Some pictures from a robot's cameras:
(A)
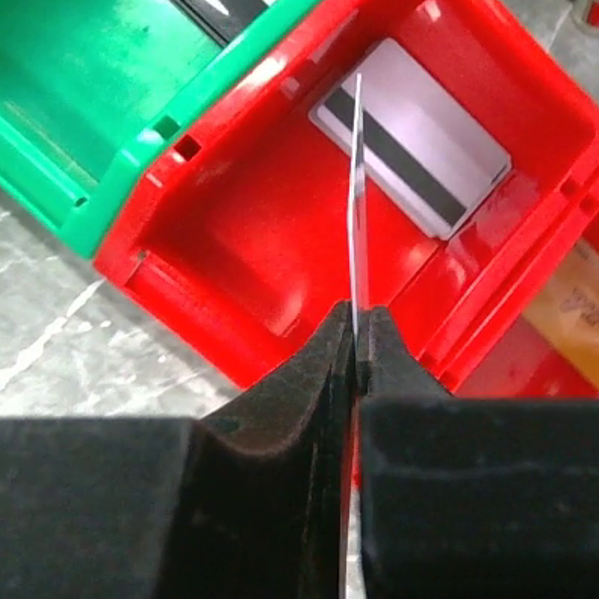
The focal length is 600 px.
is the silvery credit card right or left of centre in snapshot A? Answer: right
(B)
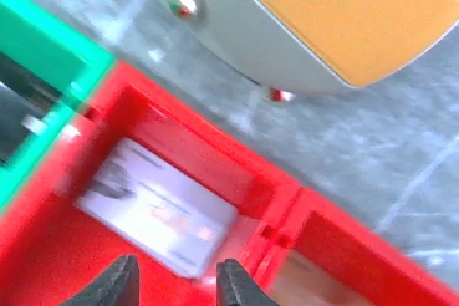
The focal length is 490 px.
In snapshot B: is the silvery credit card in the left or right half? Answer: left
